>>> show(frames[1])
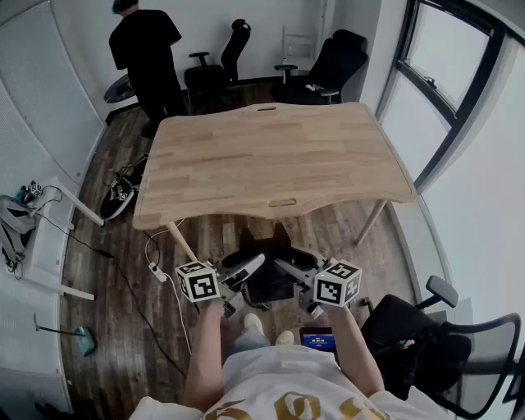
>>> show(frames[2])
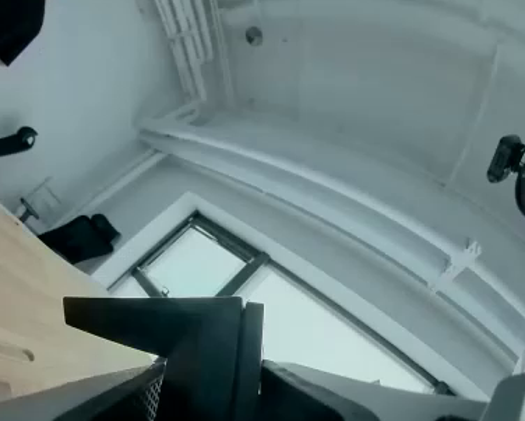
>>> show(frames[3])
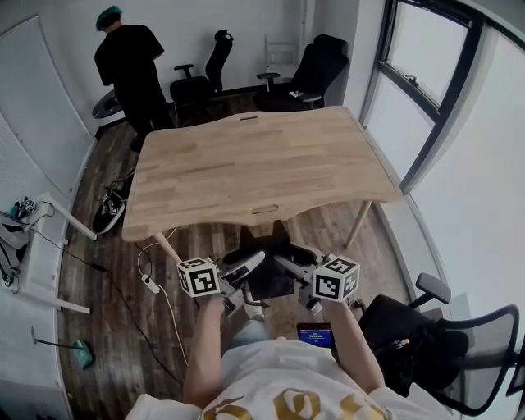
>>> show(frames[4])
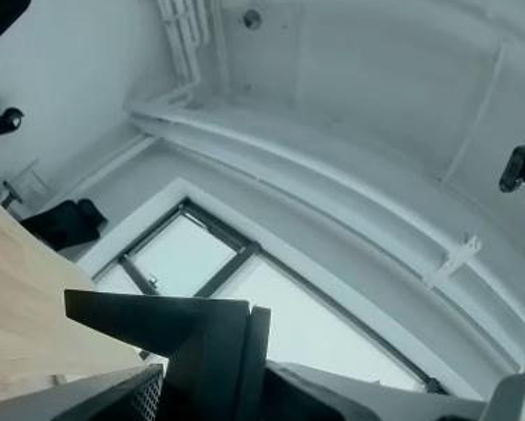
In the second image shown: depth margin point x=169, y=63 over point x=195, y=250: 45 cm.
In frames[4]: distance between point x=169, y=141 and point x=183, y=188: 57 cm.
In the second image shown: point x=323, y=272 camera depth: 137 cm.
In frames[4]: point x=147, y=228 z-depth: 184 cm.
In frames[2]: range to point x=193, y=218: 215 cm.
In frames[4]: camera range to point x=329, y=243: 143 cm.
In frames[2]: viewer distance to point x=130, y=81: 205 cm.
